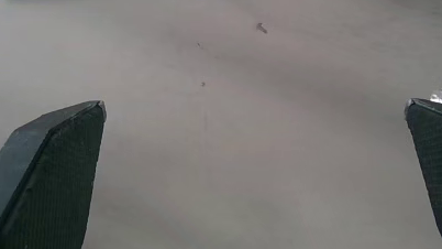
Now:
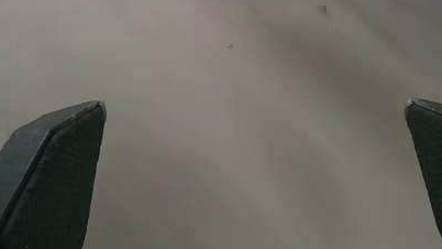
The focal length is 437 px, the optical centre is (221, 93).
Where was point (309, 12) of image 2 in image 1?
[245, 36]
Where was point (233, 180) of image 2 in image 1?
[252, 197]
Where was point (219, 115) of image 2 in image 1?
[218, 151]
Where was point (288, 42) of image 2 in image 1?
[241, 68]
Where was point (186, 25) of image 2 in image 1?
[157, 86]
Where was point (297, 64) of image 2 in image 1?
[255, 84]
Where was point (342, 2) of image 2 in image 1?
[266, 17]
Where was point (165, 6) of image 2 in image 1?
[132, 75]
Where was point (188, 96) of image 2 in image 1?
[188, 146]
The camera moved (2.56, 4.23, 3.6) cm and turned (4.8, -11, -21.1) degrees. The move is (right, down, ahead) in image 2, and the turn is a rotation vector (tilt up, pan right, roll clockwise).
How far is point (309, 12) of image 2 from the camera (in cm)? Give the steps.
Same point in image 1: (245, 36)
Lens distortion: small
With the camera's turn undone = (245, 36) rotated by (-4.8, 11, 21.1) degrees = (342, 99)
Disparity in y = 99 - 12 = 87 px
Pixels from centre = 99 - 93 = 6 px
Depth = (focal length × move down - pixels from centre × move ahead) / disparity = (437 × 4.23 - 6 × 3.6) / 87 = (1848.51 - 21.6) / 87 = 1826.91 / 87 = 21.0 cm
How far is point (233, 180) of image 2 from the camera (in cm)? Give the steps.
Same point in image 1: (252, 197)
Lens distortion: small
With the camera's turn undone = (252, 197) rotated by (-4.8, 11, 21.1) degrees = (289, 259)
Disparity in y = 259 - 180 = 79 px
Pixels from centre = 259 - 93 = 166 px
Depth = (focal length × move down - pixels from centre × move ahead) / disparity = (437 × 4.23 - 166 × 3.6) / 79 = (1848.51 - 597.6) / 79 = 1250.91 / 79 = 15.8 cm
